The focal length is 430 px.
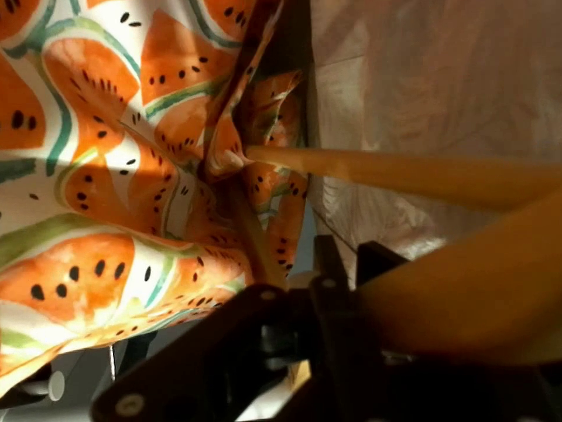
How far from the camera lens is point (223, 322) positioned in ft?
0.349

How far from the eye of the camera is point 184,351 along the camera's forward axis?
0.096 metres

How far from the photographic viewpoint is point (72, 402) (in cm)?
27.8

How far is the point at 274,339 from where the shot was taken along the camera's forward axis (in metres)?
0.120

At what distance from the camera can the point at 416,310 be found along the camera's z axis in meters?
0.101

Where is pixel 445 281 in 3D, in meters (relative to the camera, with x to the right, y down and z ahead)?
(0.036, 0.016, 0.096)

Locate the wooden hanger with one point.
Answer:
(487, 287)

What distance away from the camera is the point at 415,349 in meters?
0.100

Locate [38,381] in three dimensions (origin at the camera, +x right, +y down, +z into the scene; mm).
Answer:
(-145, 102, 254)

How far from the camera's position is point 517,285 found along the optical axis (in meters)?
0.085

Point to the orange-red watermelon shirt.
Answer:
[93,147]

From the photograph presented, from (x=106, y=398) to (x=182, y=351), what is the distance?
19 millimetres

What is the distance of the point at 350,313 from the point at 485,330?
0.029 meters

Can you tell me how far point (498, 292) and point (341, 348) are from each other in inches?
1.33

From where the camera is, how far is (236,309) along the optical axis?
0.368ft

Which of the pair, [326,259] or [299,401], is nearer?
[299,401]

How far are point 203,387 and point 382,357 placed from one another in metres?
0.037
